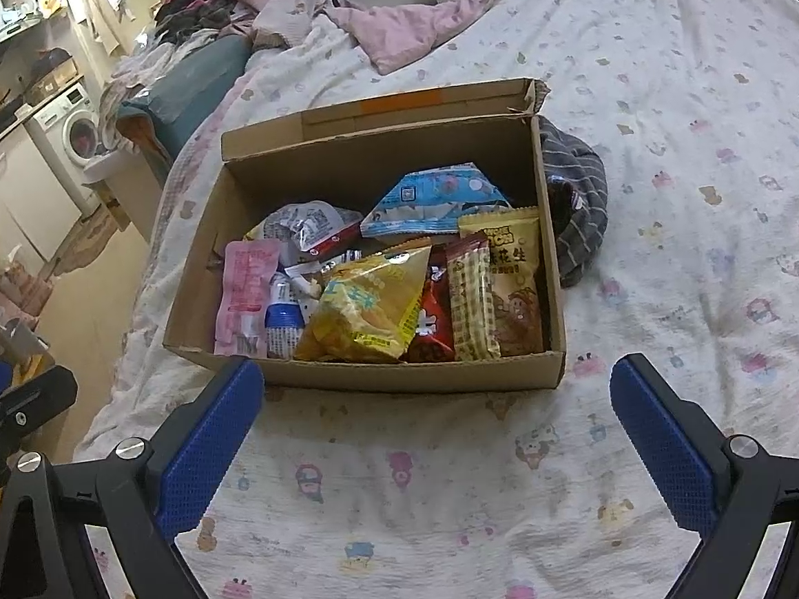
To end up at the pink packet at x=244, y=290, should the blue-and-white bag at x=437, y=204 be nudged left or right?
left

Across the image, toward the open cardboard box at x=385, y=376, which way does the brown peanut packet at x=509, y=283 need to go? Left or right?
left

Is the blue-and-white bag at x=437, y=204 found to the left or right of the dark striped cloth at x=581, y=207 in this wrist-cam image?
left

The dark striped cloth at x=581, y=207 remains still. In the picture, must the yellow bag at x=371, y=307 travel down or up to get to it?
up

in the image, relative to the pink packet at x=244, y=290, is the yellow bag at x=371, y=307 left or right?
right

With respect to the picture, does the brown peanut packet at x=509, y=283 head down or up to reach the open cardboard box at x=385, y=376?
down

